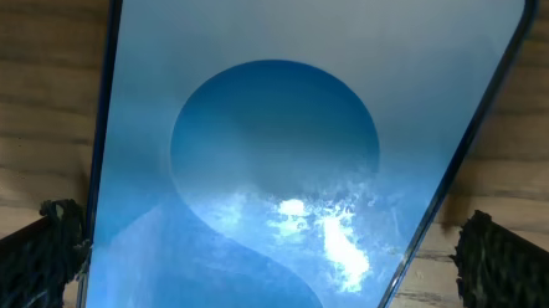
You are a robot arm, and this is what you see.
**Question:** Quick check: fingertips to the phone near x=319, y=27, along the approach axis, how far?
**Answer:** 0.7 cm

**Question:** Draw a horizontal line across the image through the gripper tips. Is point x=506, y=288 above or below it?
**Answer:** Below

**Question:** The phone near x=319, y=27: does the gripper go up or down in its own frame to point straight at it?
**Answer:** Up

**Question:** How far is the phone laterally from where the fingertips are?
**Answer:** Right by 1.1 cm

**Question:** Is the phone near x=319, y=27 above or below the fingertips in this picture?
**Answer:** Above

